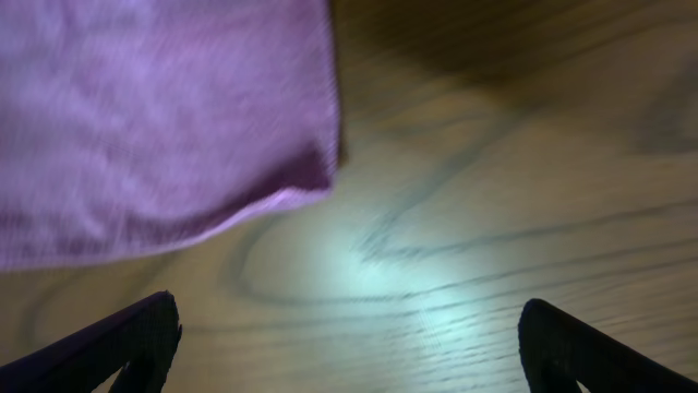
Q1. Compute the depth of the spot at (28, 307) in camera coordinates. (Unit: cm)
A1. 27.9 cm

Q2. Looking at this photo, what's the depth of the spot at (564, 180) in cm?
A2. 16.7 cm

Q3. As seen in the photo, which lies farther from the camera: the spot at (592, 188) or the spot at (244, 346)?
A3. The spot at (244, 346)

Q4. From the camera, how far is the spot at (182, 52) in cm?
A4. 19.5 cm

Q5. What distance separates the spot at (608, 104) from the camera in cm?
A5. 15.5 cm

